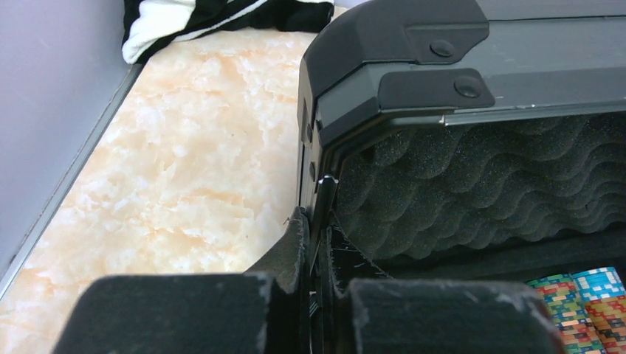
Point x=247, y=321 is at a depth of 31 millimetres.
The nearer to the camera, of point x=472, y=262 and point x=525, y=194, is point x=525, y=194.
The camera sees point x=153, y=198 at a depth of 325 millimetres.
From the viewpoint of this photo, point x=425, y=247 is 249 millimetres away.
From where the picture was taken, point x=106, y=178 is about 329 millimetres away.
